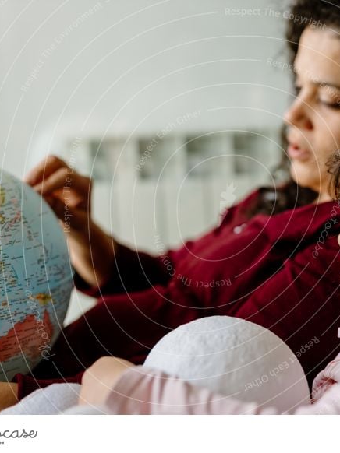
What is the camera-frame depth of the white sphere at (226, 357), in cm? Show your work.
Edges: (156, 344), (310, 400)
Physical size parallel to the image plane ~ 12.4 cm
Apparent size = sqrt((310 - 156)**2 + (400 - 344)**2) = 164 px
Focal length ~ 600 px
Depth = focal length * physical size / apparent size = 600 * 12.4 / 164 = 45.4 cm
